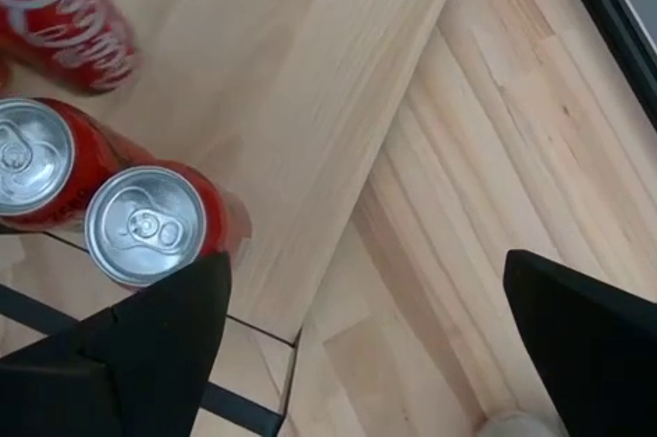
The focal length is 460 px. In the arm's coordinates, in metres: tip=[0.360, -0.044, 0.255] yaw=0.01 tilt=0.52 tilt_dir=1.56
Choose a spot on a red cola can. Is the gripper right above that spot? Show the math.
Red cola can: at (164, 220)
Going straight down, the gripper lands at: (341, 264)
Gap right in the picture ≈ -0.085 m
Gap up in the picture ≈ 0.019 m
Picture right, in the arm's axes = (cos(yaw), sin(yaw)) = (cos(0.01), sin(0.01)) = (1.000, 0.010)
Picture up, in the arm's axes = (-sin(yaw), cos(yaw)) = (-0.010, 1.000)
Move = gap right · picture right + gap up · picture up = -0.085 · (1.000, 0.010) + 0.019 · (-0.010, 1.000) = (-0.085, 0.018) m
Target = tip + move = (0.360, -0.044) + (-0.085, 0.018) = (0.275, -0.026) m
Length of the move = √((-0.085)² + 0.018²) = 0.087 m
Lined up (within 0.02 m)? 0.087 ≥ 0.02, so no
